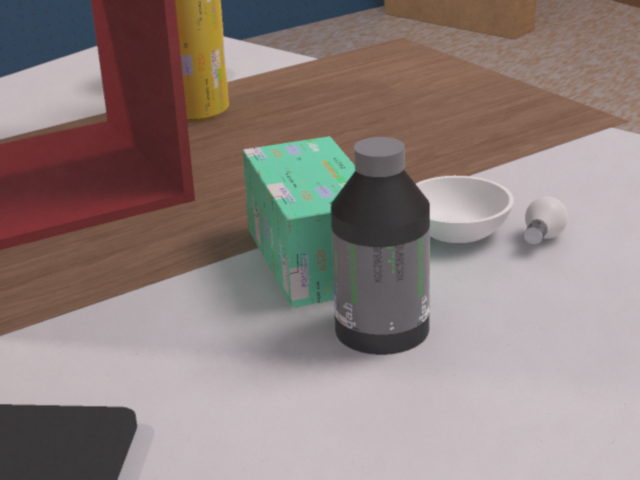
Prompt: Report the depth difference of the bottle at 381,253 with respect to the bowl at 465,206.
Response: -19.4 centimetres

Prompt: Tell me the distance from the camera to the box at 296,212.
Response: 71.9 centimetres

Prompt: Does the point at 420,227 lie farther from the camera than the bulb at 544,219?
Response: no

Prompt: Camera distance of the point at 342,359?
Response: 68.7 centimetres

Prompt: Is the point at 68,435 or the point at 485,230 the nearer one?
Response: the point at 68,435

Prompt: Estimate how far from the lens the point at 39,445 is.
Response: 60.2 centimetres

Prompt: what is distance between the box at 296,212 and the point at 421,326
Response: 10.9 centimetres

